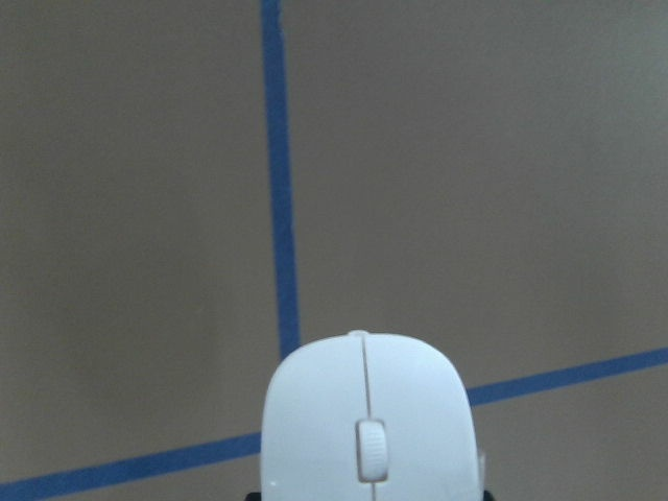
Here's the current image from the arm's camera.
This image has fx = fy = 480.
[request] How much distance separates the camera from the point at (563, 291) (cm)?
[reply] 27.4 cm.
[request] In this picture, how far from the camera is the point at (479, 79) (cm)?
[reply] 25.0 cm.
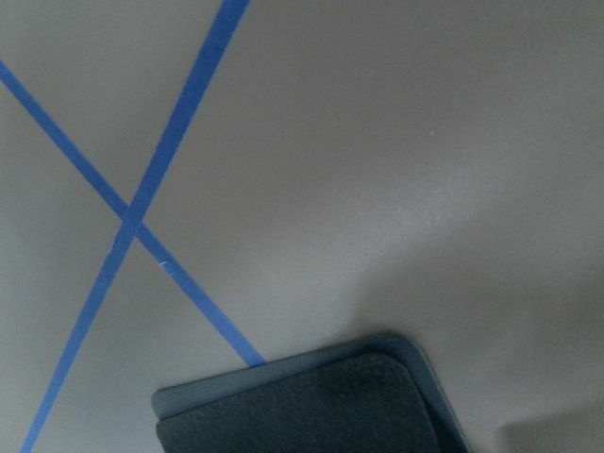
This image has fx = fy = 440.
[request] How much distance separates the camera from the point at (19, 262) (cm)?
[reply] 29.3 cm.
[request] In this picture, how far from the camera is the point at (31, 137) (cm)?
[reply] 24.5 cm.
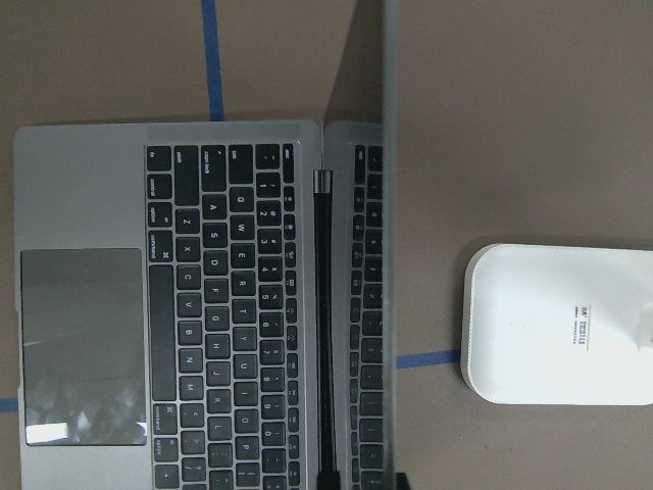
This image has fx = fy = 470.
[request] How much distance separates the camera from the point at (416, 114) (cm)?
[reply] 35.8 cm.
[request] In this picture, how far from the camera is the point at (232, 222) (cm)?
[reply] 33.8 cm.
